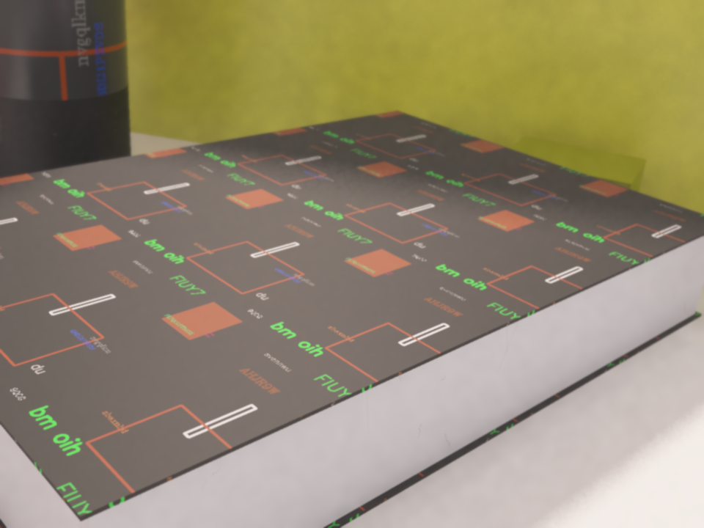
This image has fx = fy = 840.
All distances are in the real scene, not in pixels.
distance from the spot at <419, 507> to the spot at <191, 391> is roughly 59 mm
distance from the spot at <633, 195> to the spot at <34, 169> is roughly 221 mm
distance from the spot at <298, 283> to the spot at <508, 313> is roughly 51 mm
